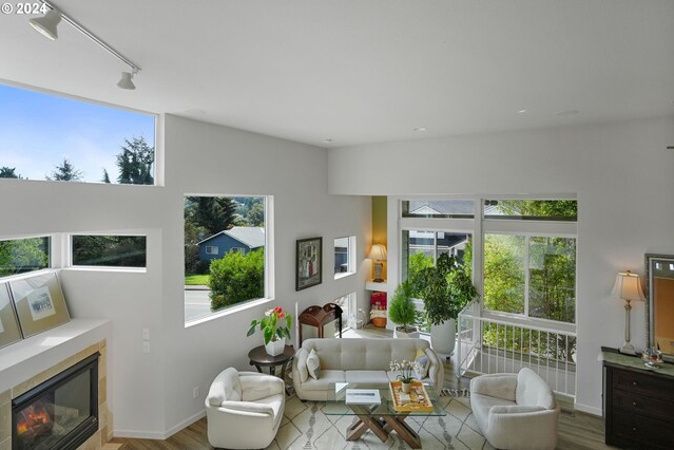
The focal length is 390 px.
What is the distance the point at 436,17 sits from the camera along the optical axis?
1.98m

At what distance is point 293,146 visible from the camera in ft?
19.6

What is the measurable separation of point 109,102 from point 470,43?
330cm

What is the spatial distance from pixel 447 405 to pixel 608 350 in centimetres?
195

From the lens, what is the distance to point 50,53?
245cm

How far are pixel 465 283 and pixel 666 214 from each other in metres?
2.65

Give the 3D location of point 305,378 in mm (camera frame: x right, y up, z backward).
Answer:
(-388, -1880, -4785)

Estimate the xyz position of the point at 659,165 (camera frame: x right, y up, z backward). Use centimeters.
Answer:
(353, 65, -427)

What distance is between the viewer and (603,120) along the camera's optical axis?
4.43 metres

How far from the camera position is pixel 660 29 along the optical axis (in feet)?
6.91

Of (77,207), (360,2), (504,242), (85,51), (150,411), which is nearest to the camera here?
(360,2)

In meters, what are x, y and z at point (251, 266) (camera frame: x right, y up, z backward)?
(-1.17, -0.57, -5.36)

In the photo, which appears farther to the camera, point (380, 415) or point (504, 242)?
point (504, 242)

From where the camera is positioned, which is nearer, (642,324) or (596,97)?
(596,97)

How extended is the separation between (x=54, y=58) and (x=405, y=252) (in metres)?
6.11

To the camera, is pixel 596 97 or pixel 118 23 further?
pixel 596 97

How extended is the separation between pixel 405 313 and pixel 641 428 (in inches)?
132

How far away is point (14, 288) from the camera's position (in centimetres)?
358

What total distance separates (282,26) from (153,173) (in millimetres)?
2709

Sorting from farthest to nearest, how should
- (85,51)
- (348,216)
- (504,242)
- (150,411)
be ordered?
(348,216) → (504,242) → (150,411) → (85,51)

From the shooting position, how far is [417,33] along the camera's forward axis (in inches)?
85.4

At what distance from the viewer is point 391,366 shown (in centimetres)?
448

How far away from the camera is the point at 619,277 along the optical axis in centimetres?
433
